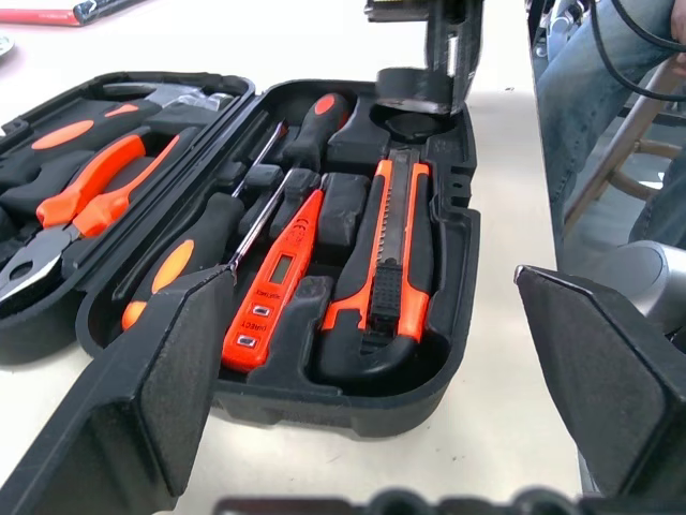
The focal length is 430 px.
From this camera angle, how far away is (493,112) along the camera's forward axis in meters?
0.30

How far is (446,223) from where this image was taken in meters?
0.19

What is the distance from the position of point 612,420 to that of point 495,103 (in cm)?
28.7

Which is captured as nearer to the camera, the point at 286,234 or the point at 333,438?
the point at 333,438

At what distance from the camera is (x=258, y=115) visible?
0.915ft

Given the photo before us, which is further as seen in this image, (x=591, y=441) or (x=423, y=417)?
(x=423, y=417)

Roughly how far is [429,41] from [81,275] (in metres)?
0.20

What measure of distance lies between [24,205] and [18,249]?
3.3cm

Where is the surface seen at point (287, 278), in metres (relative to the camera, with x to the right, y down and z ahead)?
(-0.023, 0.008, 0.173)

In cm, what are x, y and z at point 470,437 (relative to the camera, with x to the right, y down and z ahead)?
(4.1, 5.8, 13.7)

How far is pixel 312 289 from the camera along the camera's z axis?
0.17 metres

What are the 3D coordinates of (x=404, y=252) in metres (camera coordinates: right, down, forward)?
(0.025, -0.002, 0.178)

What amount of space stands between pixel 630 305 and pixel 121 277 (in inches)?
6.75

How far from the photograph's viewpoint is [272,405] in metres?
0.13

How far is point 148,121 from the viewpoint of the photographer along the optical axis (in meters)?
0.28

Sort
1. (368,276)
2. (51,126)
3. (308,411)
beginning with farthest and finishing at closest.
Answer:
1. (51,126)
2. (368,276)
3. (308,411)

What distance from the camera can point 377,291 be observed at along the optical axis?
6.31 inches

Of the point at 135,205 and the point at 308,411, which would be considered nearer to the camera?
the point at 308,411

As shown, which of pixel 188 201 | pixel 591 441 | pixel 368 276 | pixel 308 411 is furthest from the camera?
pixel 188 201

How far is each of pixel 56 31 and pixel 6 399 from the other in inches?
19.49

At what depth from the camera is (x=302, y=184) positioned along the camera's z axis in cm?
21.7

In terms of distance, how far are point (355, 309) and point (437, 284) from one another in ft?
0.12

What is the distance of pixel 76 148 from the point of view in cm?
25.4
